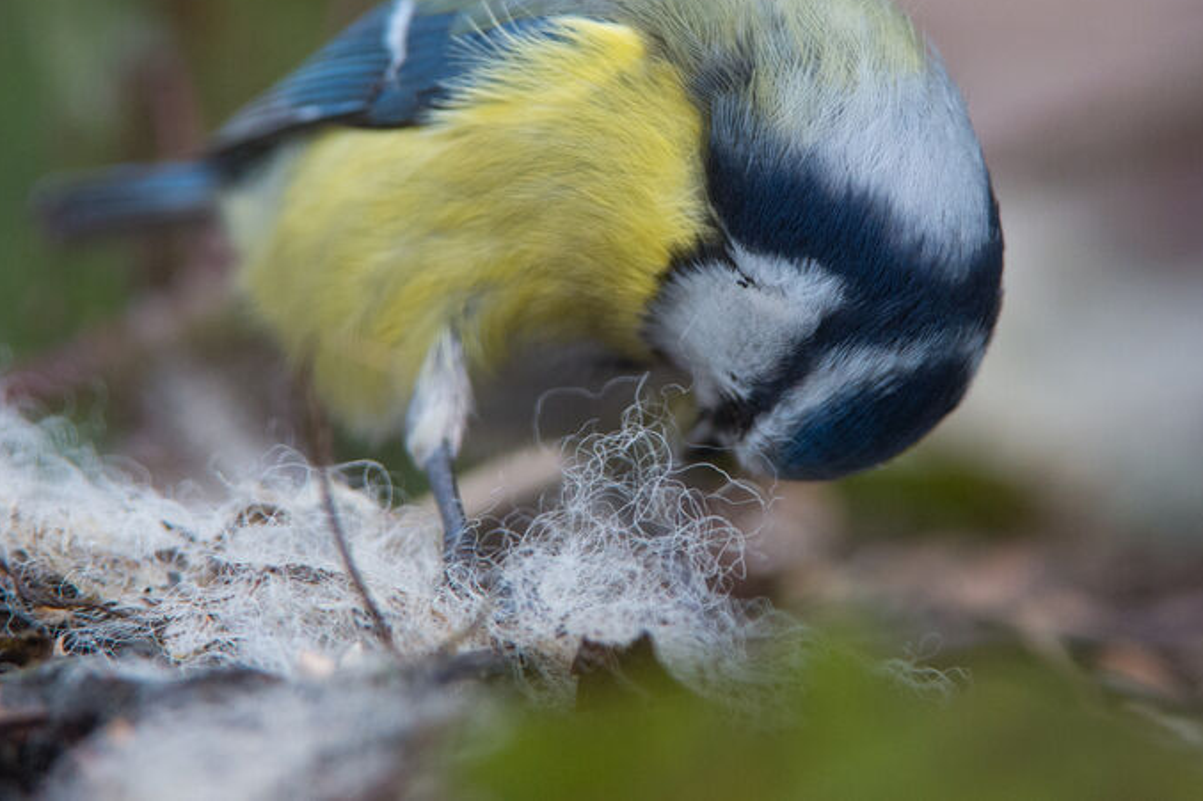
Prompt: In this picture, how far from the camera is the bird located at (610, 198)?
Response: It's about 21.3 centimeters away.

